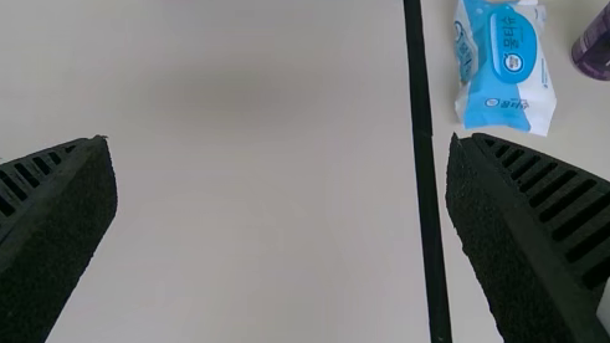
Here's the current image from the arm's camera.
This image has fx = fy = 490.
**need width of the pack at 506,83**
0.079 metres

**What's your best estimate of how long the pack at 506,83 is?**
0.119 metres

